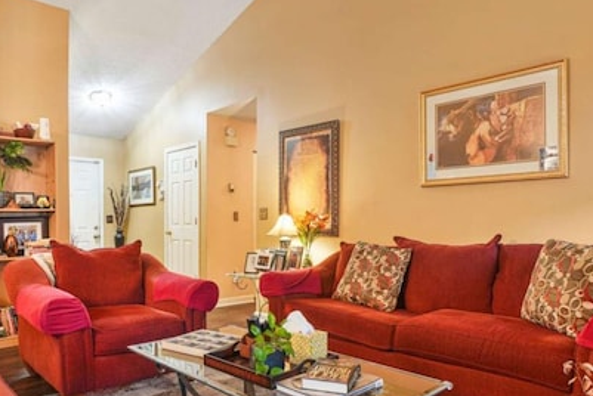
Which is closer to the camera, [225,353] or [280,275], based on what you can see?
[225,353]

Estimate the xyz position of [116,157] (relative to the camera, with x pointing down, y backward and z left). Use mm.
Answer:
(-613, -6697, 2740)

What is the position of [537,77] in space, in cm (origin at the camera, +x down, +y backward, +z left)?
(-74, -310, -148)

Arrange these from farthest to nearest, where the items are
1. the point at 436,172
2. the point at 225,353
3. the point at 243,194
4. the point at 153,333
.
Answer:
1. the point at 243,194
2. the point at 436,172
3. the point at 153,333
4. the point at 225,353

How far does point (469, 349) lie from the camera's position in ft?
7.56

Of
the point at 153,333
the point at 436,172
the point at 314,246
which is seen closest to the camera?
the point at 153,333

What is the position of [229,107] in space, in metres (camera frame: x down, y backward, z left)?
(-1.01, -5.16, 0.76)

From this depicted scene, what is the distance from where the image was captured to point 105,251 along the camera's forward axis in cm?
298

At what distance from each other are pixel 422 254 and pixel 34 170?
3.33 m

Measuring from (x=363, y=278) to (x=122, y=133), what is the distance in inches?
193

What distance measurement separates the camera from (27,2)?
3863 mm

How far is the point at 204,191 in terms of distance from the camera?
5.30 meters

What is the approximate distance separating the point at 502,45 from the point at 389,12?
95 centimetres

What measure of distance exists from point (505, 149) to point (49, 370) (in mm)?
3117

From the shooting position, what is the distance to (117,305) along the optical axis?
9.38 feet

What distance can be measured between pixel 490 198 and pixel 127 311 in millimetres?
2519

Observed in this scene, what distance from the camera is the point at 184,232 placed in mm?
5591

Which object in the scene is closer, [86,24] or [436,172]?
[436,172]

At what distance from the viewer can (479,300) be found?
2.82m

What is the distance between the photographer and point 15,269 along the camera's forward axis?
2691 mm

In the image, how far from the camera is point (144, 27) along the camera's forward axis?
4.58 meters

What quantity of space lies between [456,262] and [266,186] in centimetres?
236
